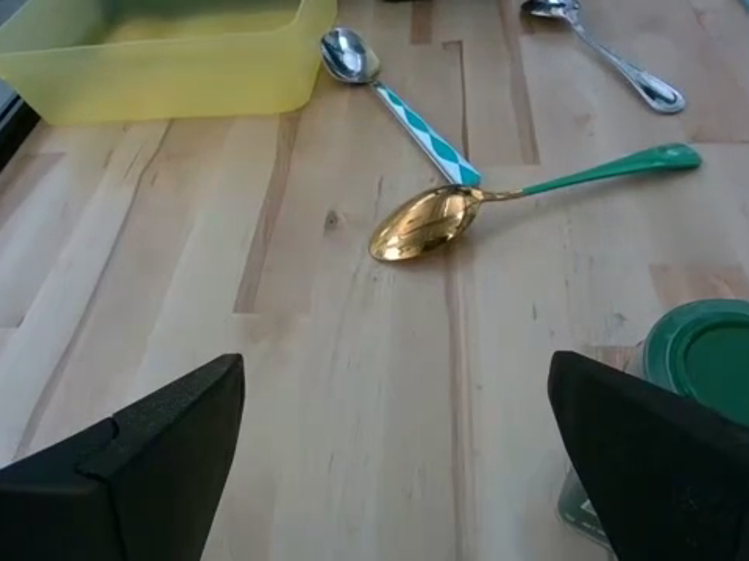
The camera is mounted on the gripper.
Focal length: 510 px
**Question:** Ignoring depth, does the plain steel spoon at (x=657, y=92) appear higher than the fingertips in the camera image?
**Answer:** yep

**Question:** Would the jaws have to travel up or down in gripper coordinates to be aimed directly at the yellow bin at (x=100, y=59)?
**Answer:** up

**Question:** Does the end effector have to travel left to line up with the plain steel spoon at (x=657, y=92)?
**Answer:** nope

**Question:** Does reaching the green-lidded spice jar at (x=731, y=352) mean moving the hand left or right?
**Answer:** right

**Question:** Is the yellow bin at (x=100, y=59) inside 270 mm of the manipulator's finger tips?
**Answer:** nope

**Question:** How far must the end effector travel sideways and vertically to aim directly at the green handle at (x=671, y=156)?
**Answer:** 171 mm right and 27 mm up

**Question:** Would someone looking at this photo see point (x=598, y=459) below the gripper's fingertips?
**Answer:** yep

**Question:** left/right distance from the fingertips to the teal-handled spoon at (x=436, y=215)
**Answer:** 36 mm right

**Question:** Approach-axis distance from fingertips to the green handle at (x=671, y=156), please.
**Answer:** about 198 mm

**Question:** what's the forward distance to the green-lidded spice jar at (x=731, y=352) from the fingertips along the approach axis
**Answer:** about 9 mm

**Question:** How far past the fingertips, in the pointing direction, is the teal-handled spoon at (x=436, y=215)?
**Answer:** about 181 mm

